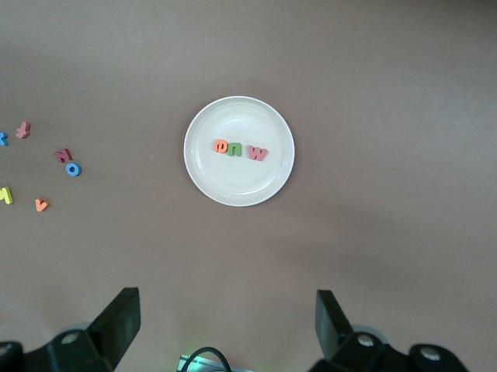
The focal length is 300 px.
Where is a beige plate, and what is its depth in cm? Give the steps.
Location: (239, 187)
Edge pixels: (183, 151), (294, 151)
Size in pixels = 294 − 183 = 111 px
True size ≈ 20.0 cm
Distance from the camera = focal length × true size / size in pixels = 300 × 20.0 / 111 = 54.1 cm
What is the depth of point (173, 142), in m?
0.565
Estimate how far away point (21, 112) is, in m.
0.561
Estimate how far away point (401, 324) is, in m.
0.635
